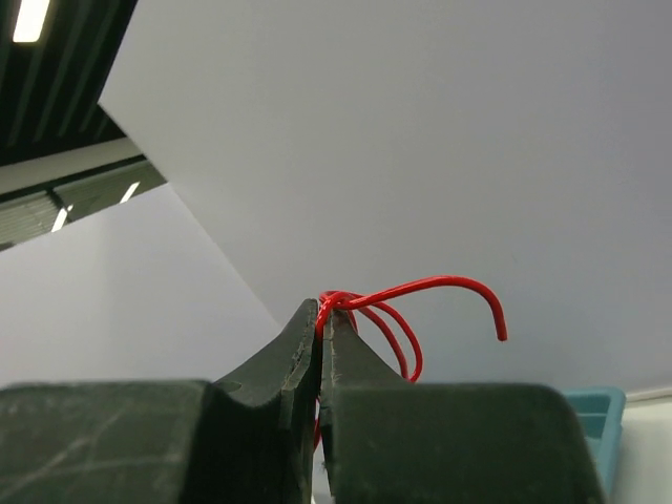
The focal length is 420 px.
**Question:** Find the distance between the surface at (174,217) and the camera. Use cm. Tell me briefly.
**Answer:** The surface at (174,217) lies at roughly 107.7 cm from the camera.

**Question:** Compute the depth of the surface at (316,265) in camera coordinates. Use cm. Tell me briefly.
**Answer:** The estimated depth of the surface at (316,265) from the camera is 100.8 cm.

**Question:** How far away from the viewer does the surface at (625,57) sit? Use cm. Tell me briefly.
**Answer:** The depth of the surface at (625,57) is 54.6 cm.

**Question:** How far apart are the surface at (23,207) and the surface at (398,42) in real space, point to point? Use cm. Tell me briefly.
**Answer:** The straight-line distance between the surface at (23,207) and the surface at (398,42) is 317.2 cm.

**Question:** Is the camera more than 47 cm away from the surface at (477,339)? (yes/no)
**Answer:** Yes.

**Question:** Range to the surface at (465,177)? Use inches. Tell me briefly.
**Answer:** In this image, the depth of the surface at (465,177) is roughly 28.8 in.

